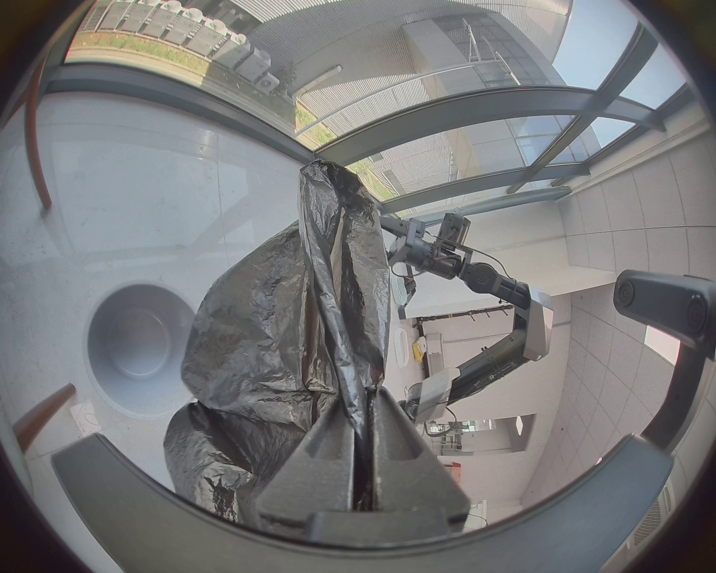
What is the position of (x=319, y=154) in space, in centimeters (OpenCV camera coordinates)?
(-24.6, -84.1, 107.7)

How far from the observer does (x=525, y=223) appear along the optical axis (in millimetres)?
2255

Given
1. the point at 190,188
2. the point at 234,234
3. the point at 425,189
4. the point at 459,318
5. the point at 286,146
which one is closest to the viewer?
the point at 190,188

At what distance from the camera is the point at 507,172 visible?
5.654 feet

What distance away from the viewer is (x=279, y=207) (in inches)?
33.44

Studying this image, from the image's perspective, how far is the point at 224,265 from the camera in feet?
1.88

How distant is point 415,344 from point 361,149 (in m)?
2.96

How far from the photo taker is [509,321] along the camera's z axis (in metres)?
2.75

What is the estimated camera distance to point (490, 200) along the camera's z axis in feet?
7.90

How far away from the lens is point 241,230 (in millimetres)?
648

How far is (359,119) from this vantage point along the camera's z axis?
0.87 metres

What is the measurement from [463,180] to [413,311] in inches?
69.01

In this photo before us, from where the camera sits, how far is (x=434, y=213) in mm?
2790

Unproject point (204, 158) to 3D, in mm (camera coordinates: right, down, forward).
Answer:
(-547, -460, 499)

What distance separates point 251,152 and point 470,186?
2302 millimetres

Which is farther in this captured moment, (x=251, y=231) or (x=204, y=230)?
(x=251, y=231)

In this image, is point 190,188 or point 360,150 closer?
point 190,188

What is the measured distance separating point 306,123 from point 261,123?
0.786 ft

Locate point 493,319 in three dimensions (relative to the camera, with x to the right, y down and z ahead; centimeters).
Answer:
(233.5, 56.9, 289.6)

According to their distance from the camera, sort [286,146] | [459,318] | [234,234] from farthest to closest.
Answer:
[459,318] > [286,146] > [234,234]

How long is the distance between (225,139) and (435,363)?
4118 mm

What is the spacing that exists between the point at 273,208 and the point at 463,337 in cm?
353.3

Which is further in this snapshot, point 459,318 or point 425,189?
point 459,318
